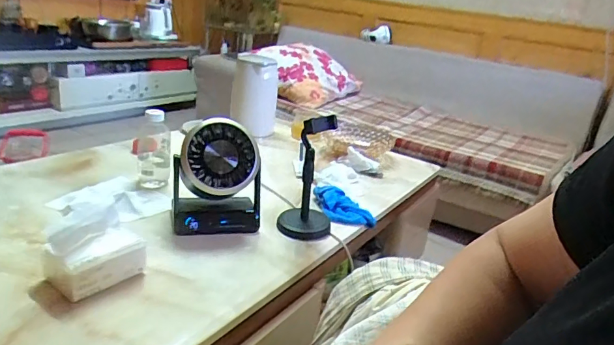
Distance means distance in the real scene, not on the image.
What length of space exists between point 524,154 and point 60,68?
226.3cm

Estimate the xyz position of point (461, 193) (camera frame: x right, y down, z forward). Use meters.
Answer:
(0.635, 0.084, 1.848)

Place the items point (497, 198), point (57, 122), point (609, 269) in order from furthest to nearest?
point (57, 122) > point (497, 198) > point (609, 269)

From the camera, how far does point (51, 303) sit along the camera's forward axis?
2.021 ft

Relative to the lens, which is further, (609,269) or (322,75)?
(322,75)

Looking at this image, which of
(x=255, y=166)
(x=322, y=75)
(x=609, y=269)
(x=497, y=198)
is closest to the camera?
(x=609, y=269)

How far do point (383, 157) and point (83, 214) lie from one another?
0.948 m

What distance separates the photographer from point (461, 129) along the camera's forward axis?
95.12 inches

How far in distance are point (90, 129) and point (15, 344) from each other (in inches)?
92.36

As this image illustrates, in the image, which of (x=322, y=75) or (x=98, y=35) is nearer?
(x=98, y=35)

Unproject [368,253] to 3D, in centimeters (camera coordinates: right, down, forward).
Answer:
(16.7, 22.1, 122.4)

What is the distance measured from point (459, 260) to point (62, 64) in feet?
7.740

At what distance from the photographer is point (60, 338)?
56.8 centimetres

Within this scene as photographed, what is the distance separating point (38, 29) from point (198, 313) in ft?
6.758

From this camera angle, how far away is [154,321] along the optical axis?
0.625 m

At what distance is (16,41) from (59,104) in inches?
15.68

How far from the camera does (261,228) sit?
0.905m

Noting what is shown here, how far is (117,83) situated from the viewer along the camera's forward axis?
8.663ft

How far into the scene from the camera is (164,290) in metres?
0.687

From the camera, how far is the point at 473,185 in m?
1.859

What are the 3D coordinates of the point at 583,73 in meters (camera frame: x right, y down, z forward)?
(1.506, -0.539, 2.457)

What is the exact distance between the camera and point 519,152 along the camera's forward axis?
80.88 inches
